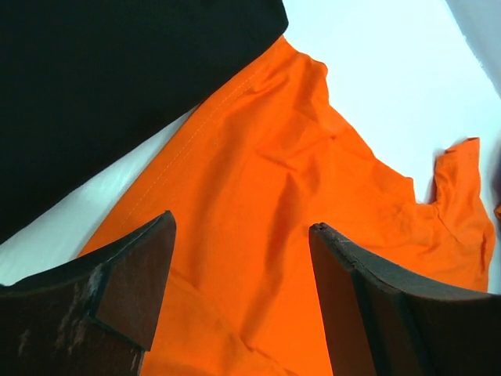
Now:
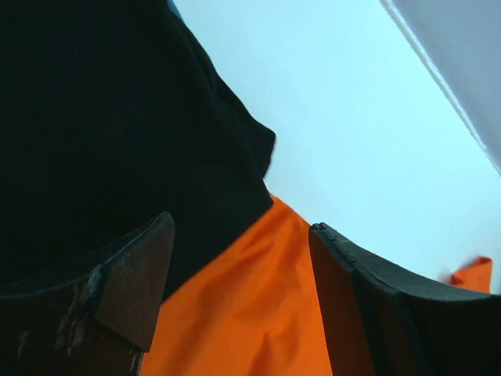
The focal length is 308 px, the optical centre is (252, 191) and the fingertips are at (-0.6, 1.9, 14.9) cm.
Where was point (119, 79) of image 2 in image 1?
out of view
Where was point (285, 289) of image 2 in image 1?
[303, 122]
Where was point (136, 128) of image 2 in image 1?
out of view
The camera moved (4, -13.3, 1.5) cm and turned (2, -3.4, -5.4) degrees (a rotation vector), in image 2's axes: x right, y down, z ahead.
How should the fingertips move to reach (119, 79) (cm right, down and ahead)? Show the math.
Same point in image 1: out of view, so can't triangulate
Depth by eye ≈ 17.7 cm
Right of the camera ≈ -7.8 cm
Down from the camera ≈ -6.5 cm
Offset = (right, down, depth) - fingertips = (-7.8, -6.5, 17.7) - (-0.6, 1.9, 14.9) = (-7.2, -8.4, 2.8) cm
Between the fingers? no
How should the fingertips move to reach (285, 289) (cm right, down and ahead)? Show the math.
Same point in image 1: (303, 122)
Lens distortion: small
Without the rotation = (303, 122) rotated by (-2, 3.4, 5.4) degrees = (327, 138)
Shift in y = 138 - 289 = -151 px
Pixels from centre = 138 - 191 = -53 px
Depth = (focal length × move down - pixels from centre × move ahead) / shift = (308 × (-13.3) - (-53) × 1.5) / (-151) = (-4096.4 - (-79.5)) / (-151) = -4016.9 / (-151) = 26.6 cm
Right of the camera = (x - centre x) × depth / focal length = (285 - 252) × 26.6 / 308 = 2.9 cm
Down from the camera = (y - centre y) × depth / focal length = (289 - 191) × 26.6 / 308 = 8.5 cm
Offset = (right, down, depth) - fingertips = (2.9, 8.5, 26.6) - (-0.6, 1.9, 14.9) = (3.5, 6.6, 11.7) cm
Between the fingers? no
